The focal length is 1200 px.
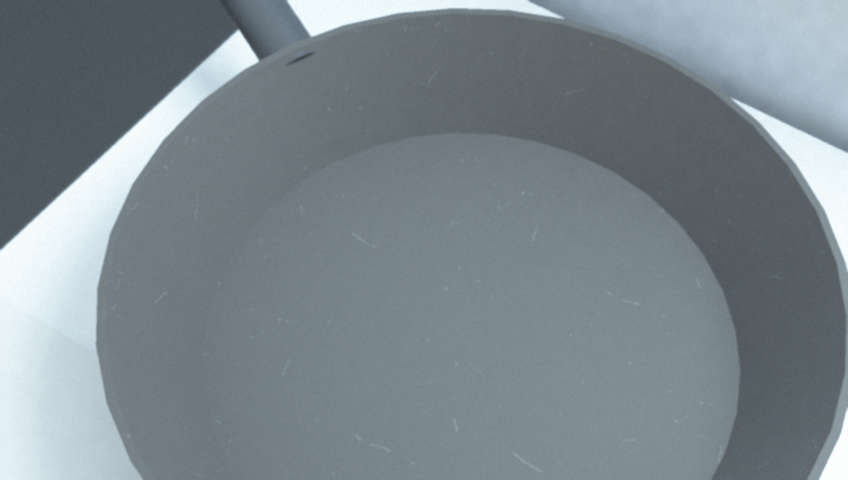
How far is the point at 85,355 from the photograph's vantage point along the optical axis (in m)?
0.419

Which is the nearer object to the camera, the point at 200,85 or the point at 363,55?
the point at 363,55

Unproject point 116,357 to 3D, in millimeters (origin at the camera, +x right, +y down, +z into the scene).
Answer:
(-95, 36, 371)

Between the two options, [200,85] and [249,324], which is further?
[200,85]

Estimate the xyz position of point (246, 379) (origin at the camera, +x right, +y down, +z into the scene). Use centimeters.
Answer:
(-6.0, 4.7, 40.9)

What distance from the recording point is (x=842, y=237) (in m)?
0.451

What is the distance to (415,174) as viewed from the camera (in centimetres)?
46.0

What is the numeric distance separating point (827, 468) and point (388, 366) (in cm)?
15.0

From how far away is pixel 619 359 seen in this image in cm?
41.5

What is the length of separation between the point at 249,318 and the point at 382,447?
6.8cm

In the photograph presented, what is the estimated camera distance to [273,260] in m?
0.437

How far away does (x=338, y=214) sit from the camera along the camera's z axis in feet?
1.473

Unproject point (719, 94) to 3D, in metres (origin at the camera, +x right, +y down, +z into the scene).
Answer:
(0.105, -0.052, 0.429)

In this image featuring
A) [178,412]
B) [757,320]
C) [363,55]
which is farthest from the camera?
[363,55]

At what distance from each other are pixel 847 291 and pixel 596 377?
8.6 cm

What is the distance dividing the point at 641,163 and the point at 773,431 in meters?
0.119

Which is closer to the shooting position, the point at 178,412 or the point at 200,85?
the point at 178,412

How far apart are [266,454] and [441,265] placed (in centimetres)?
9.4

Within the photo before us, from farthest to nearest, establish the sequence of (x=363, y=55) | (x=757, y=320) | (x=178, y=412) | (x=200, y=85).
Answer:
(x=200, y=85), (x=363, y=55), (x=757, y=320), (x=178, y=412)

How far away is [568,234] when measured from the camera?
0.444 metres

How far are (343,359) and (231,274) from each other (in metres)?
0.054

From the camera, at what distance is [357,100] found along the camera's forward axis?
0.458 m

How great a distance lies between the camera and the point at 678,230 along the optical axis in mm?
446
